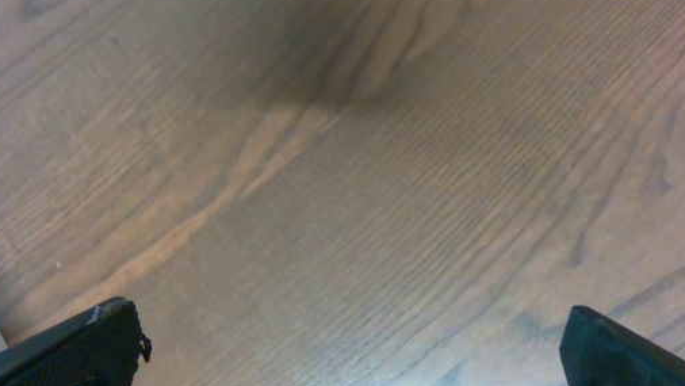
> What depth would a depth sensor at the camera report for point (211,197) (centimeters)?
32.8 centimetres
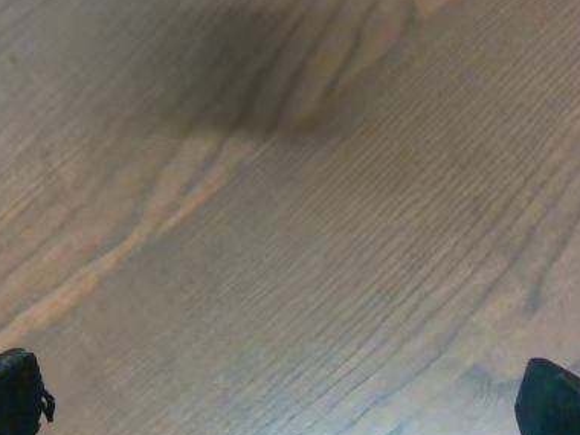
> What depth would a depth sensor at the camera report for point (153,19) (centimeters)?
34.5 centimetres
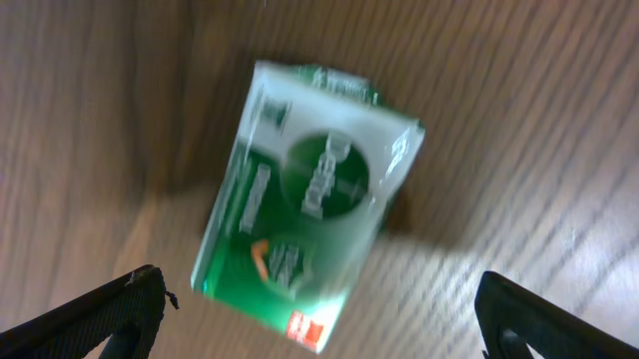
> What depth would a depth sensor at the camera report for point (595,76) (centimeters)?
10.5 centimetres
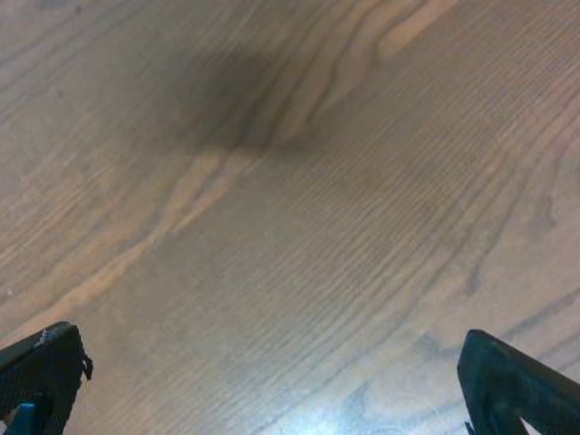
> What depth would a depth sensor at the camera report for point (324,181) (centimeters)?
31.5 centimetres
